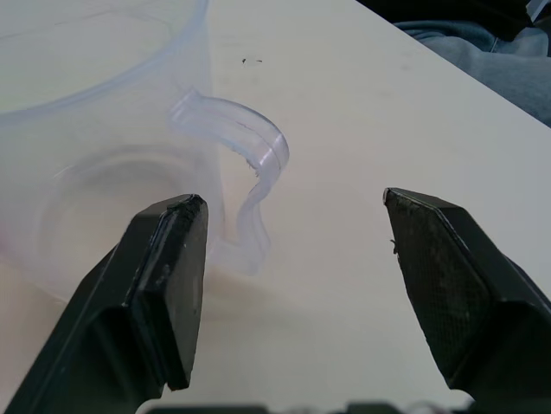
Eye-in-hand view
By my estimate, the surface at (x=483, y=266) is 6.0 centimeters from the camera.
Relative to the camera, the surface at (x=449, y=215) sits at a depth of 7.2 centimeters.
The surface at (x=418, y=210) sits 8.0 centimeters from the camera.
The camera sees the surface at (x=445, y=326) at a depth of 6.9 centimeters.
